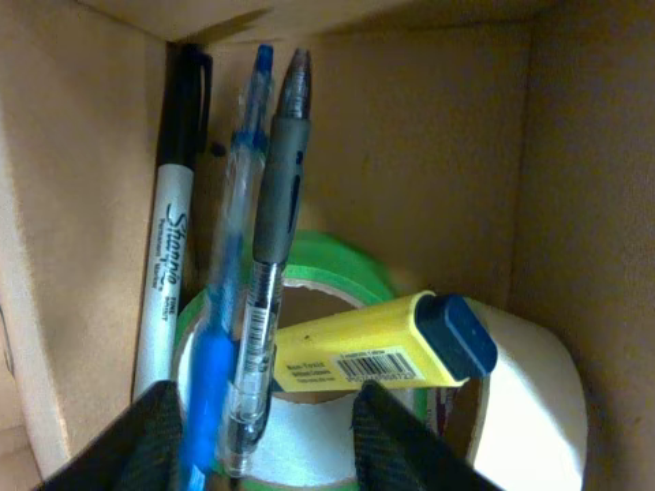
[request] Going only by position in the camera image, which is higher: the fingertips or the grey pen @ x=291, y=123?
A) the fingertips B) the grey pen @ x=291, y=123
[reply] B)
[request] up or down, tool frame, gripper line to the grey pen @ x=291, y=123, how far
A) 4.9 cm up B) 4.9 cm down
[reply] A)
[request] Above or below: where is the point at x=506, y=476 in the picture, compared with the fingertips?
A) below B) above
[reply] A)
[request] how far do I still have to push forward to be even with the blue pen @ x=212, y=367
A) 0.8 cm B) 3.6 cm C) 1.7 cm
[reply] B)
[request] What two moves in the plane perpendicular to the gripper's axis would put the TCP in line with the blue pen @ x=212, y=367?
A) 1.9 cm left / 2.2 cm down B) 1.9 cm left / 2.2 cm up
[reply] A)
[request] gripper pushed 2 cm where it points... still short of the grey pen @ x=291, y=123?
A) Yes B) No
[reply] A)
